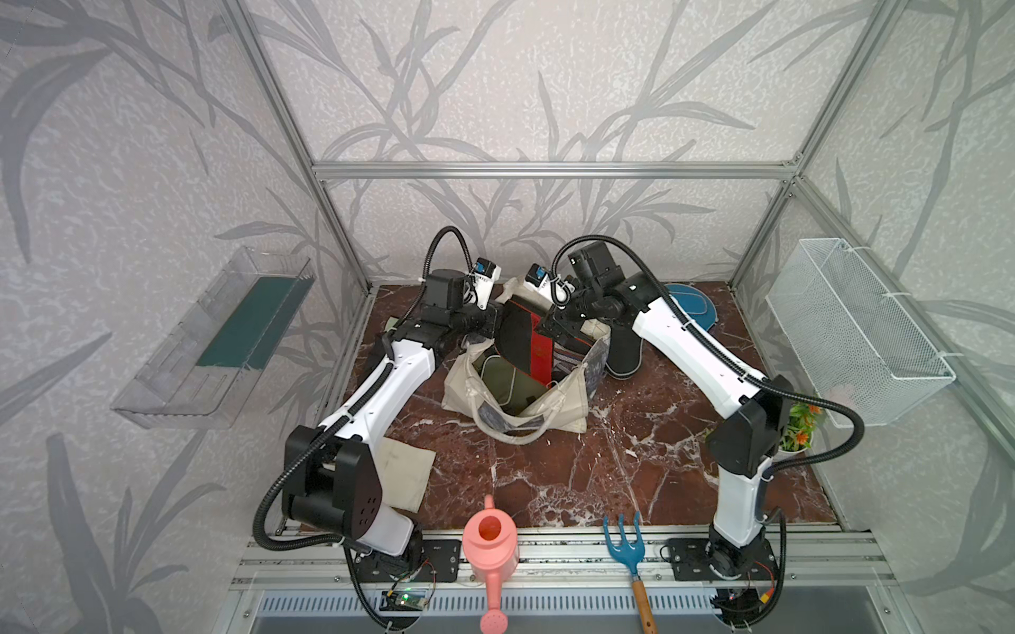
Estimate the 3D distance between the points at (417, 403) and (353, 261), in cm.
49.2
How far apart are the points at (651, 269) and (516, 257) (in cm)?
43.2
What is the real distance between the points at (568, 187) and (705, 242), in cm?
46.7
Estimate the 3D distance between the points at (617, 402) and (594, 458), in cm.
15.5
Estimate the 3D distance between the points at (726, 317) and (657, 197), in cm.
41.3
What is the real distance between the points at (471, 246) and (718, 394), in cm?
84.9
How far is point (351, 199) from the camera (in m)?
1.04
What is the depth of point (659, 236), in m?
1.16
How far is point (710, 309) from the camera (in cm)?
112.8
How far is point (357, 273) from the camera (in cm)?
122.6
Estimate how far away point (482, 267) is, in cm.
72.9
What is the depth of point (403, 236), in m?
1.14
